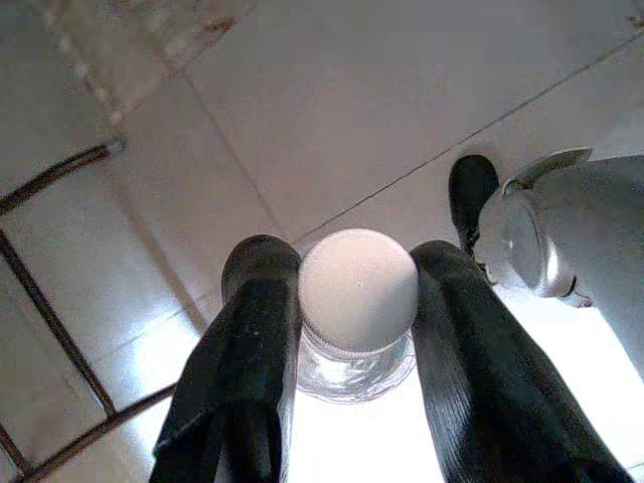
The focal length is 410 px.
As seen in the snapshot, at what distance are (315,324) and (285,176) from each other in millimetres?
576

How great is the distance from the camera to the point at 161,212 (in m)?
0.686

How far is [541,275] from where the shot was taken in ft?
0.827

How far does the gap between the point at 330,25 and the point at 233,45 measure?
0.149 meters

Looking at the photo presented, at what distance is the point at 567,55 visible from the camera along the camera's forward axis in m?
0.554

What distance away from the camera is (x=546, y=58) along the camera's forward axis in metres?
0.558

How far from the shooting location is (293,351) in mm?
70

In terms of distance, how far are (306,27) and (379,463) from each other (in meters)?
0.706

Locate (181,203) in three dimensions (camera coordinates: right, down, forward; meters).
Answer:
(-0.239, -0.061, 0.678)

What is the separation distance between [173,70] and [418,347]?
0.673 m

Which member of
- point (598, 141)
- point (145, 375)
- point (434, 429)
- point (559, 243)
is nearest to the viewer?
point (434, 429)

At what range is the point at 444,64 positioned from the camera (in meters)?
0.579

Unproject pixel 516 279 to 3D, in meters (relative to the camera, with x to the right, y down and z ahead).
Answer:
(0.157, 0.032, 0.335)

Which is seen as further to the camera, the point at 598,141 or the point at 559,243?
the point at 598,141

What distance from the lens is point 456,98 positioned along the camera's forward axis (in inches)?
22.99

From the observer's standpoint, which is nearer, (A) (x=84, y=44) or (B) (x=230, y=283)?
(B) (x=230, y=283)

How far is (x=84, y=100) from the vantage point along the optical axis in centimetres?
67.1
